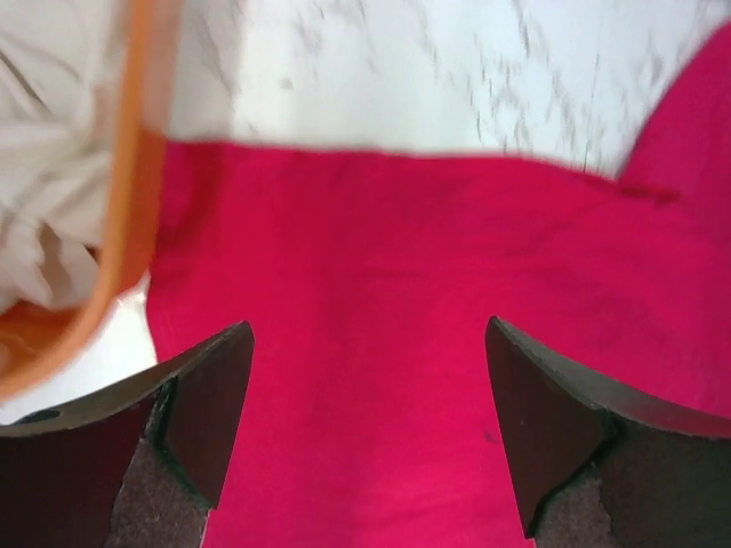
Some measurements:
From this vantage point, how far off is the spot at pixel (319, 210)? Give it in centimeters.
Maybe 38.1 centimeters.
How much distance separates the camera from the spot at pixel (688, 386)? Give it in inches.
19.1 inches or so.
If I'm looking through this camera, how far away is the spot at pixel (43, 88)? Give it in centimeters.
It's 29.0 centimeters away.
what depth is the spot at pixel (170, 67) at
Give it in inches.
It's roughly 13.1 inches from the lens.
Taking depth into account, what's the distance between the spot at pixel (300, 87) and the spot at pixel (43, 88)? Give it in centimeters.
My estimate is 18.0 centimeters.
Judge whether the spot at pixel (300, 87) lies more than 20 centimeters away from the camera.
Yes
